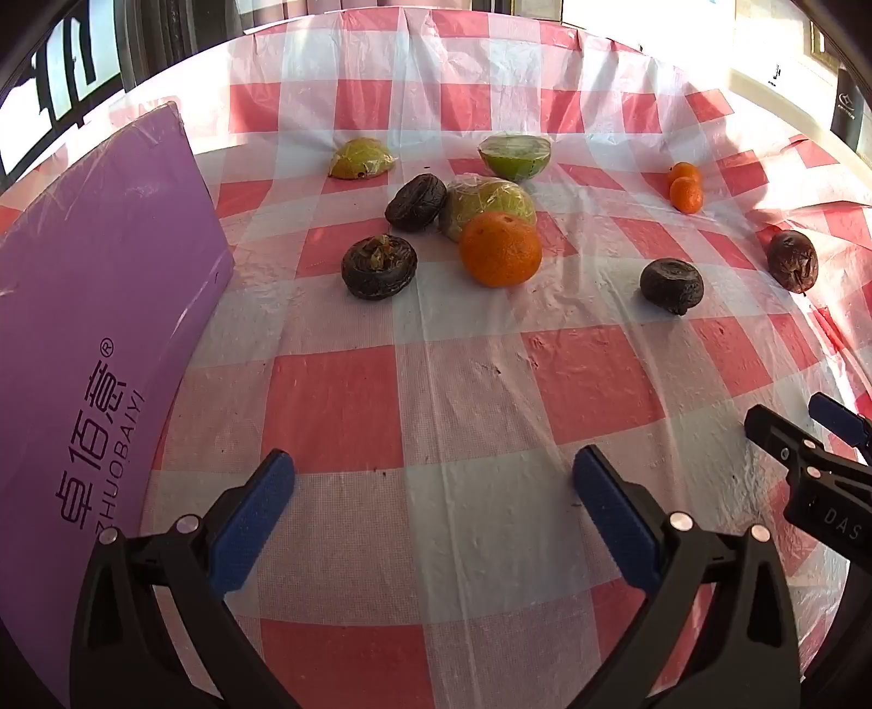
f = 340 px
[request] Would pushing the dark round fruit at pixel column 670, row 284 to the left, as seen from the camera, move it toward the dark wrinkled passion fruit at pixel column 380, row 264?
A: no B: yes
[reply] B
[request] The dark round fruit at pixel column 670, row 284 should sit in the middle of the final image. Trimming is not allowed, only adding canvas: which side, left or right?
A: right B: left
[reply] A
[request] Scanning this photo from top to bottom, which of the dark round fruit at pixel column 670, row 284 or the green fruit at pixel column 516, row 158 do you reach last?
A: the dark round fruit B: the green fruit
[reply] A
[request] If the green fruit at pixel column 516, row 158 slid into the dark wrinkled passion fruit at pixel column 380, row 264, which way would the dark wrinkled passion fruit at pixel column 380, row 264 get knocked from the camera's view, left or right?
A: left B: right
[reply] A
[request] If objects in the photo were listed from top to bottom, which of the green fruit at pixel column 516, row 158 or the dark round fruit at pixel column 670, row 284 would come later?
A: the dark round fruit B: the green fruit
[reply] A
